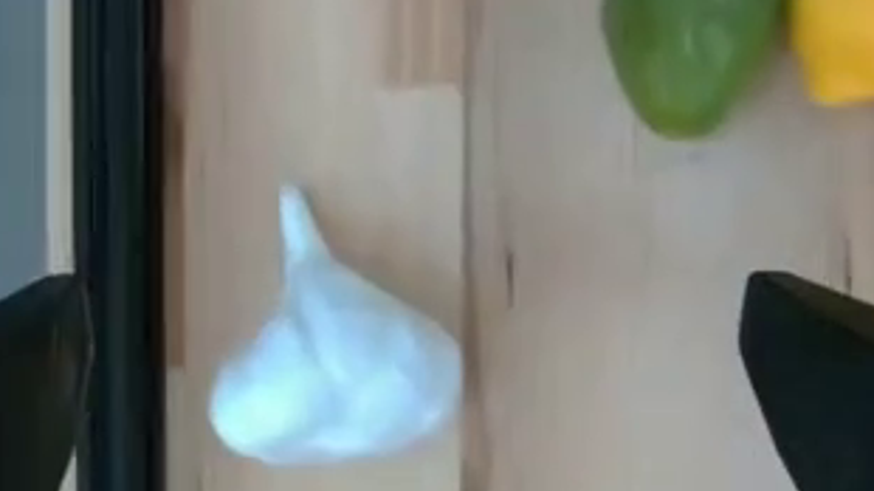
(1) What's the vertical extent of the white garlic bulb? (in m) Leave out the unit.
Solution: 0.052
